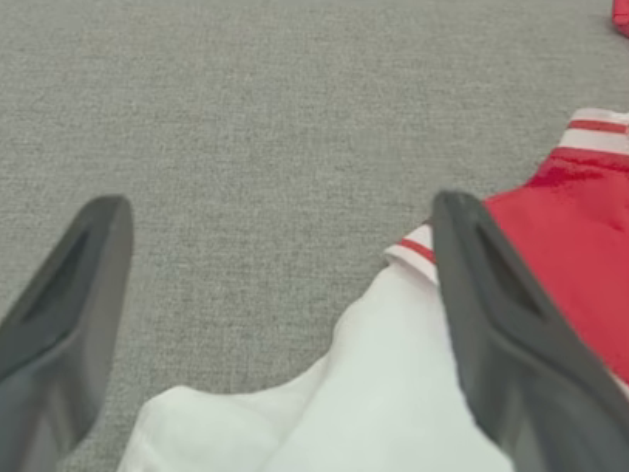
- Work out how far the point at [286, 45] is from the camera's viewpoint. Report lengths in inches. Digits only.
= 12.9
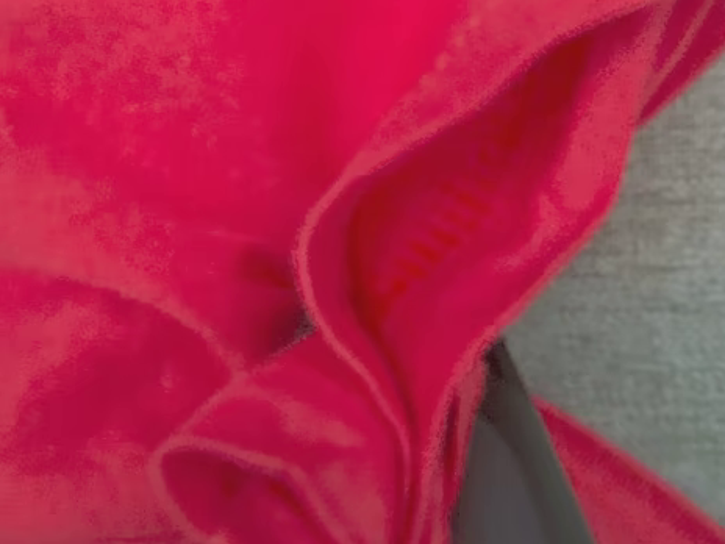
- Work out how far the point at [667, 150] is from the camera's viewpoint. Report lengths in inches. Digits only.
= 3.4
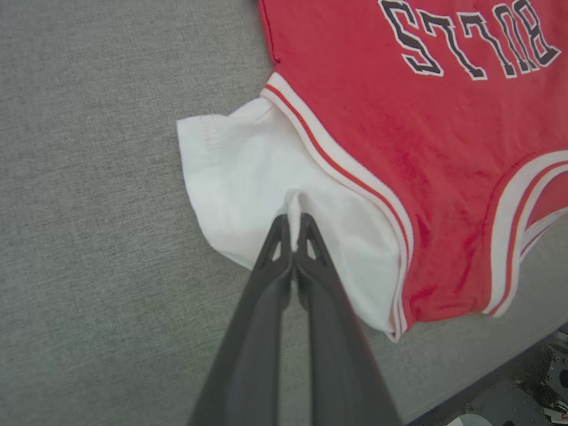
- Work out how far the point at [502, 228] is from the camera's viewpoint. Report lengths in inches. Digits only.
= 6.8
